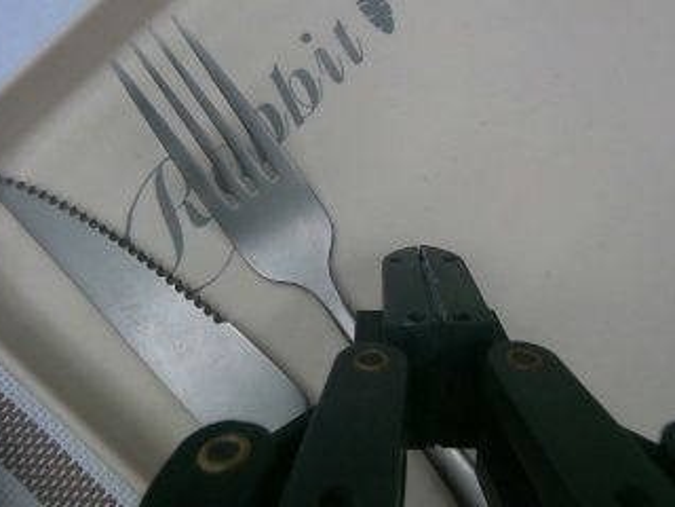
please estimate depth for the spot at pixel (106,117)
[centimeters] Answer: 12.7
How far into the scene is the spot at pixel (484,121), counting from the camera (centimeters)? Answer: 12.0
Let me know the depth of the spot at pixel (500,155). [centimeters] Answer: 11.8
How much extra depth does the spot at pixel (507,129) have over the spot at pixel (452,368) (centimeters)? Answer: 4.4
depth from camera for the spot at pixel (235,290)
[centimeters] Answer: 11.6
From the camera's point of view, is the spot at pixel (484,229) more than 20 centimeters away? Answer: no
